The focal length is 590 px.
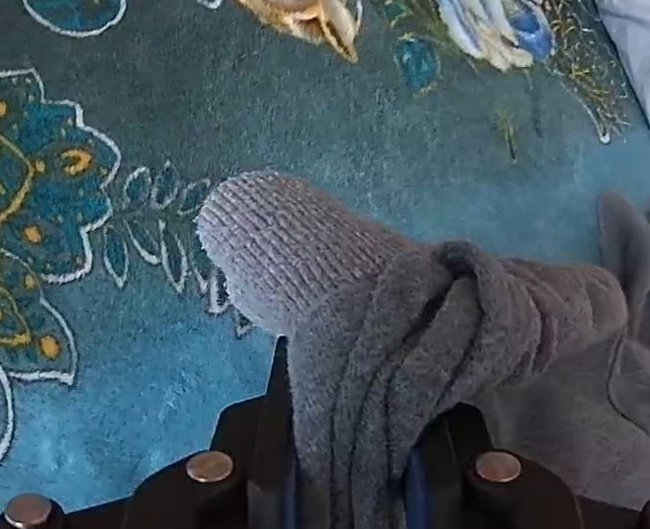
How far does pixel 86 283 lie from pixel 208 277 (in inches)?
2.02

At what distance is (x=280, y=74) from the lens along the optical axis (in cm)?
29.6

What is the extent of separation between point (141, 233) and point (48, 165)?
47 millimetres

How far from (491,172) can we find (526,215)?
3.8 centimetres

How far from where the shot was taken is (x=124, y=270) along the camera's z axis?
220mm

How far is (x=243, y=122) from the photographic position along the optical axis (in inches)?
10.78

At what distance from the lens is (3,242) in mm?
194

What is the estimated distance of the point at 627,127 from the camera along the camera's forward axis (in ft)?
1.687

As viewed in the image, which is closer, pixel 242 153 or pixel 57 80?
pixel 57 80

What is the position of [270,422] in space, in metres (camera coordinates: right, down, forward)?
(-0.009, 0.026, 0.094)

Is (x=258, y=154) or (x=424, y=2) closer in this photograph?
(x=258, y=154)

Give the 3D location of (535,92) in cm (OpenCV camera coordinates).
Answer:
(16.8, -13.4, 43.2)

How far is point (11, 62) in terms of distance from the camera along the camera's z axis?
21.3 centimetres

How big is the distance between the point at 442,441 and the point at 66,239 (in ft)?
0.559

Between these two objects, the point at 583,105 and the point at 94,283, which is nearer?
the point at 94,283

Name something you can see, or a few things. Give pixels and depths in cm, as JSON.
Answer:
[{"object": "teal floral blanket", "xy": [40, 83], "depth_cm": 22.0}]

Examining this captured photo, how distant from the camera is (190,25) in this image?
0.274m

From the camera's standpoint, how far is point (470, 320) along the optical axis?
0.105 meters
